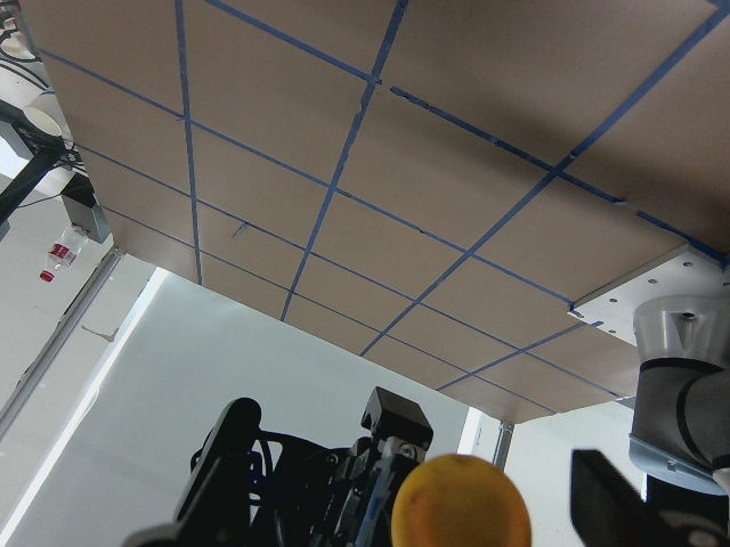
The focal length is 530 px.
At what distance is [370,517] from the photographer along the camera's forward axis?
194 millimetres

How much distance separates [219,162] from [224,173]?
0.03 metres

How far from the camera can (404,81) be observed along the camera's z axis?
1.928ft

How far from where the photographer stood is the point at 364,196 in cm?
80.7

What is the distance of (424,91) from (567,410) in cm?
96.7

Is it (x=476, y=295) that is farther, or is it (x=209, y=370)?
(x=209, y=370)

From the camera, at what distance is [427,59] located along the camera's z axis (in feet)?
1.81

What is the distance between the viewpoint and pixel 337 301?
1201 mm

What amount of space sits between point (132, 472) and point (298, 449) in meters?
2.27

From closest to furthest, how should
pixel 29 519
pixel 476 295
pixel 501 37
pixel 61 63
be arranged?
1. pixel 501 37
2. pixel 61 63
3. pixel 476 295
4. pixel 29 519

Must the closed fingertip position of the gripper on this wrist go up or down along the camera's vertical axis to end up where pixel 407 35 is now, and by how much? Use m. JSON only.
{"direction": "up", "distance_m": 0.299}

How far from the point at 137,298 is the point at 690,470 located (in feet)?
7.63

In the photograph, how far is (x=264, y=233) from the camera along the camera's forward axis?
1032 millimetres

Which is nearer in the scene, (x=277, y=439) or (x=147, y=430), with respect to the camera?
(x=277, y=439)

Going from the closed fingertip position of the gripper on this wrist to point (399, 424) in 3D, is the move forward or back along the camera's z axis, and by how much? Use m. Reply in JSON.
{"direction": "forward", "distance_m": 0.098}

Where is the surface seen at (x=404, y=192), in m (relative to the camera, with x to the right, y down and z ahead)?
(0.053, -0.117, 0.760)

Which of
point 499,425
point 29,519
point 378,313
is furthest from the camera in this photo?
point 29,519

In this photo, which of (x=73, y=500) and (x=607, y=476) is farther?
(x=73, y=500)

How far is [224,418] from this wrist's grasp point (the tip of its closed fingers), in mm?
201

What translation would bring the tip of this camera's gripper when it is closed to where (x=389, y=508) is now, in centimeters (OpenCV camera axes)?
(-0.4, 2.9, 3.5)

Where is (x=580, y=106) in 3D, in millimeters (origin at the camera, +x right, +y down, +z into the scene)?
(215, -169, 536)

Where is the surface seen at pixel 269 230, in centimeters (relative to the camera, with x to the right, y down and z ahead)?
(-18.7, -8.2, 101.5)

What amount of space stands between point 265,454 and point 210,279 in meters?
1.09

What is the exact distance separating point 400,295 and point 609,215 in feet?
1.56

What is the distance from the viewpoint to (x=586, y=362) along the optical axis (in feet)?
3.35

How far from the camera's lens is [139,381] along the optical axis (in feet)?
7.72

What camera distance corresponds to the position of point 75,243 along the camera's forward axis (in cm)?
140.4
